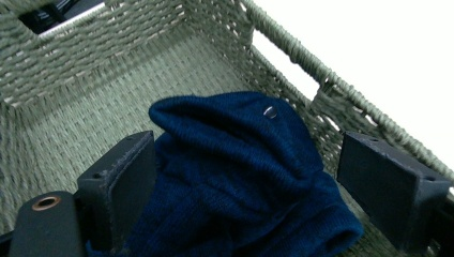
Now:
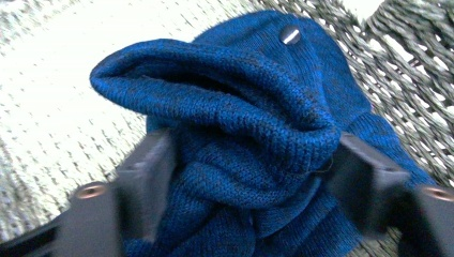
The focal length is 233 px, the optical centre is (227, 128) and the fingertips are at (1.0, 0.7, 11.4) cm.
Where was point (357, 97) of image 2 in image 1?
[314, 159]
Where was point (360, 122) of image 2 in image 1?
[315, 176]
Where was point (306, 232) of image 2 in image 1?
[268, 247]
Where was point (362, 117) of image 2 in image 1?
[317, 172]
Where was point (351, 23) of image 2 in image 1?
[302, 104]
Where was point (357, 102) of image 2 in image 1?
[313, 162]
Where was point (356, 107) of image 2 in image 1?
[313, 165]
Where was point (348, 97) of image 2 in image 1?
[308, 158]
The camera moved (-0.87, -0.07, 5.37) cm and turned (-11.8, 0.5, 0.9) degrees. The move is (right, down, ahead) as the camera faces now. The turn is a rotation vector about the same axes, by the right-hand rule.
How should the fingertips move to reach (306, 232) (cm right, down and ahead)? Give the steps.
In image 1: (268, 247)
Lens distortion: small
With the camera's turn undone = (268, 247) rotated by (11.8, -0.5, -0.9) degrees = (264, 191)
Disparity in x = 264 − 306 = -42 px
Pixels from centre = 264 − 227 = 37 px
Depth = (focal length × move right − pixels from centre × move ahead) / disparity = (233 × (-0.87) − 37 × 5.37) / (-42) = (-202.71 − 198.69) / (-42) = -401.4 / (-42) = 9.6 cm
Right of the camera = (x − centre x) × depth / focal length = (306 − 227) × 9.6 / 233 = 3.3 cm
Down from the camera = (y − centre y) × depth / focal length = (232 − 128) × 9.6 / 233 = 4.3 cm
Offset = (right, down, depth) − fingertips = (3.3, 4.3, 9.6) − (1.0, 0.7, 11.4) = (2.3, 3.6, -1.8) cm
Is that point where the fingertips would close? no
